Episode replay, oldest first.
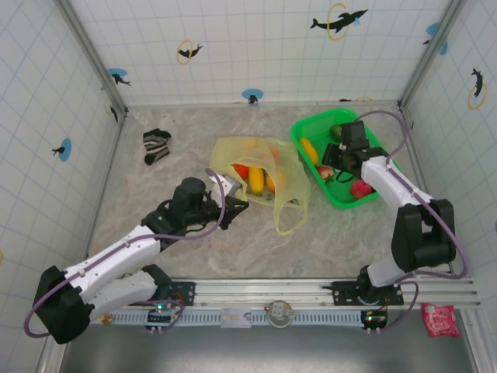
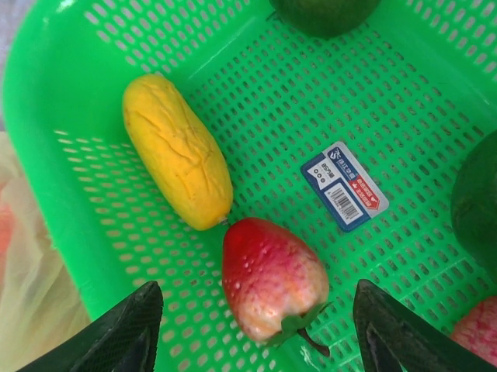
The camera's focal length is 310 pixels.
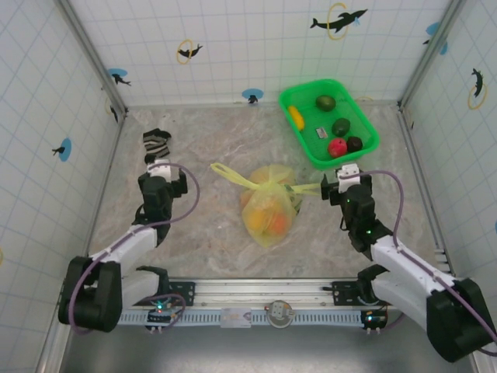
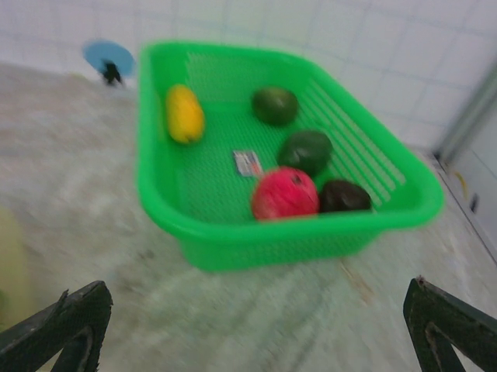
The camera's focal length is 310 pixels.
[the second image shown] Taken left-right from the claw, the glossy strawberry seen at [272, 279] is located 0.008 metres right.
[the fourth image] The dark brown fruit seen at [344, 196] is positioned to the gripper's right.
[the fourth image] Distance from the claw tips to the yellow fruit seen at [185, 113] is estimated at 0.325 metres.
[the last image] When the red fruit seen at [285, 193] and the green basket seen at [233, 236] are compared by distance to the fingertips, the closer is the green basket.
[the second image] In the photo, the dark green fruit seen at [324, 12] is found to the right of the gripper.
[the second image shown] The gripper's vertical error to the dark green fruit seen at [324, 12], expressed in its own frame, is 0.088 metres up.
